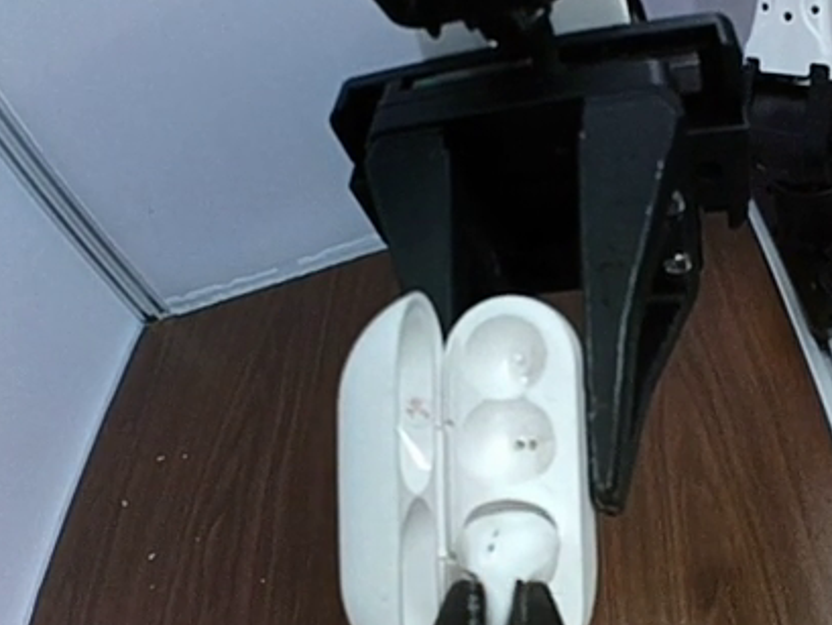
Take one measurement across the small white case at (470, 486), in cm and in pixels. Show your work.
True span ~ 4.0 cm
Opposite edges: (338, 490), (586, 483)
Span in the image = sqrt((586 - 338)**2 + (490 - 483)**2) = 248 px
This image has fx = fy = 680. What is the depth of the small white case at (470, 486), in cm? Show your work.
Distance from the camera = focal length * true span / span in the image = 680 * 4.0 / 248 = 11.0 cm
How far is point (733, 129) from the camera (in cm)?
15.0
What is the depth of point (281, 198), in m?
0.74
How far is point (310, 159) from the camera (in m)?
0.71
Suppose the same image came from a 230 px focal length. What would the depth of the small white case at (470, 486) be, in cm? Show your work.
Distance from the camera = focal length * true span / span in the image = 230 * 4.0 / 248 = 3.7 cm
